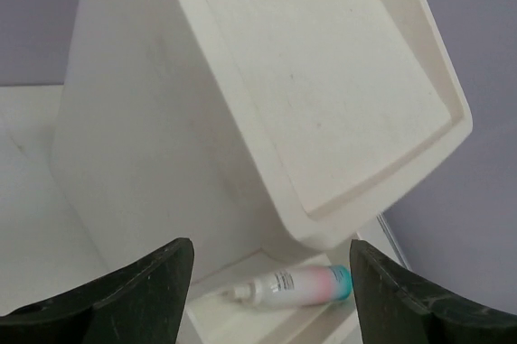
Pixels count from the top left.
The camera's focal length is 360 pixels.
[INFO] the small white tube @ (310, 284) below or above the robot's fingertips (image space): below
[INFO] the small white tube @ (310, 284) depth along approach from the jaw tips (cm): 10.5
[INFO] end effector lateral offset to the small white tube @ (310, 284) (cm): 3.6 right
